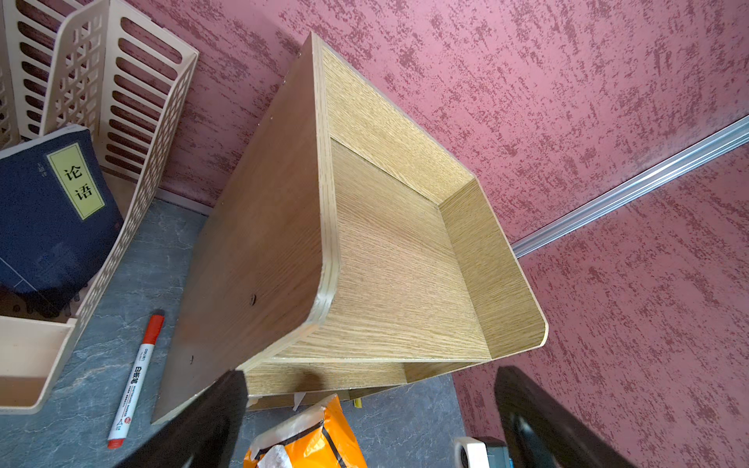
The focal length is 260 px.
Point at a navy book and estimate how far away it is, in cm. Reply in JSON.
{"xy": [61, 218], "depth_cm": 30.1}
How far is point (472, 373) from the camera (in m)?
0.82
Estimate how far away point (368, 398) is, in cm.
57.1
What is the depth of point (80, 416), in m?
0.30
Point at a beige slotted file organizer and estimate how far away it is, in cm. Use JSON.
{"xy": [94, 69], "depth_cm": 30.5}
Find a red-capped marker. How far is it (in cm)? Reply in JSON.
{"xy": [121, 426], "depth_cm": 31.0}
